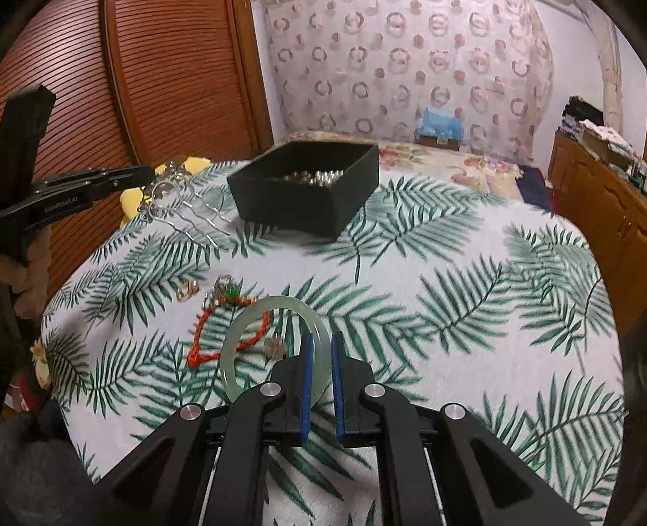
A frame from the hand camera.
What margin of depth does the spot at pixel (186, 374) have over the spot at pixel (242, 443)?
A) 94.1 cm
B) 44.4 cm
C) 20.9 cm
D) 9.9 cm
D
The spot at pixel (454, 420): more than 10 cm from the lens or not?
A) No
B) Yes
A
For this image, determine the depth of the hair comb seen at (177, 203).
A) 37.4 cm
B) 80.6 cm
A
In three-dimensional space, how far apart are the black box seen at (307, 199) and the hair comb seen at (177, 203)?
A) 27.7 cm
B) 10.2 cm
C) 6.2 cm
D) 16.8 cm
A
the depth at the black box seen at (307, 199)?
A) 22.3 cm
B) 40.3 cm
A
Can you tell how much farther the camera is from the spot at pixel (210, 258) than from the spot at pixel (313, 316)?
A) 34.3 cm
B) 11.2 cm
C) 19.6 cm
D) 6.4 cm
B
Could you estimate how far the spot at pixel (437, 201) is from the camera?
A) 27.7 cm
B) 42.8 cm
A
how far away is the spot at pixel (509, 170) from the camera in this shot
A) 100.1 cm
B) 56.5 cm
A
